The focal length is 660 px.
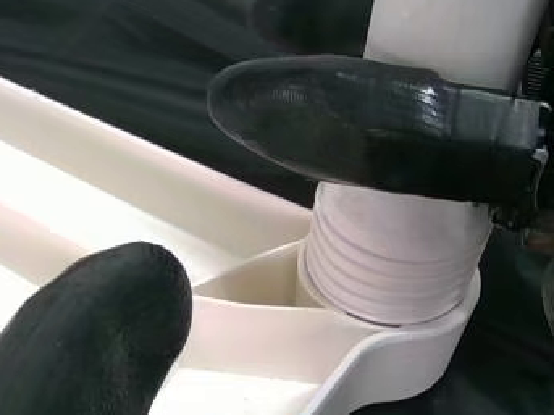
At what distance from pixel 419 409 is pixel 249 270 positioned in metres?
0.066

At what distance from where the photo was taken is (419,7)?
0.136 m

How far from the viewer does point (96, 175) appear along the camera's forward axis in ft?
0.800

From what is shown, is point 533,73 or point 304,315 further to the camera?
point 304,315

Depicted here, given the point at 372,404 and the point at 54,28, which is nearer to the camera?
the point at 372,404

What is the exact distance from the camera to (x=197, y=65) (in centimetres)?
32.3

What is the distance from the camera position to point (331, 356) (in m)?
0.179

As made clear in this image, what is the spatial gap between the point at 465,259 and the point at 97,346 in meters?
0.120

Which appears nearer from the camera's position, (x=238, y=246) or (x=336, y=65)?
(x=336, y=65)

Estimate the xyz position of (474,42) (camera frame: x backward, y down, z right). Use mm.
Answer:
(-134, -34, 41)

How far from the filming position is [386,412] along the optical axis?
0.189 metres

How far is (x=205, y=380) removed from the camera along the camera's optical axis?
17.4 cm

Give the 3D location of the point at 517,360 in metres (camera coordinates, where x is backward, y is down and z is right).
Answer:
(-0.205, 0.049, 0.078)

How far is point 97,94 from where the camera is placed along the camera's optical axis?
29.7cm

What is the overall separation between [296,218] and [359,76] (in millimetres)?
88

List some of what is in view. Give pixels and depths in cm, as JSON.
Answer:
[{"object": "corner socket", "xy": [393, 330], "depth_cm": 17.9}]

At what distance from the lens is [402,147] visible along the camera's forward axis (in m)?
0.128
